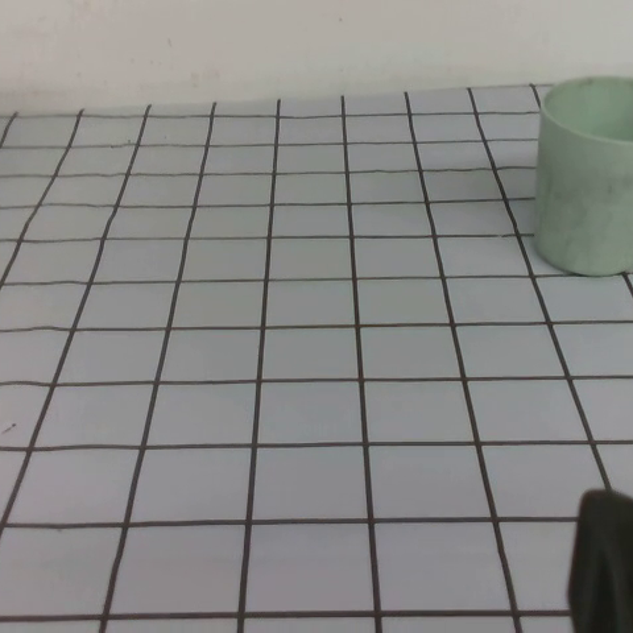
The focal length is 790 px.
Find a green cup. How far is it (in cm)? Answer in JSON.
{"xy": [613, 172], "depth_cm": 36.4}
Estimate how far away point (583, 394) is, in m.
0.348
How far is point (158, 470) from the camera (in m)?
0.317
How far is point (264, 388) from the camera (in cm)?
35.1
